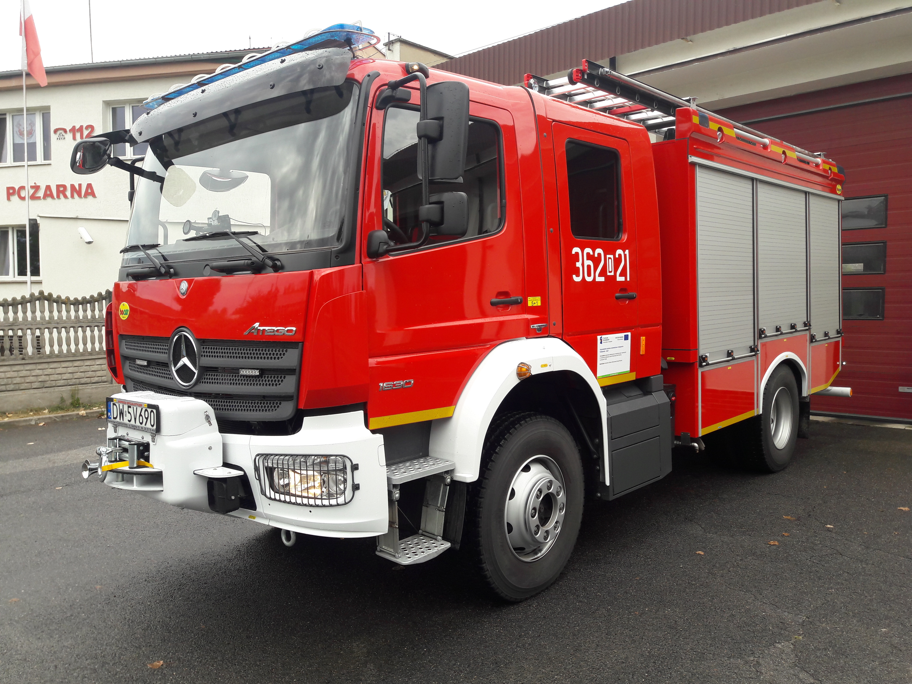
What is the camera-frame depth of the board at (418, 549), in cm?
357.0
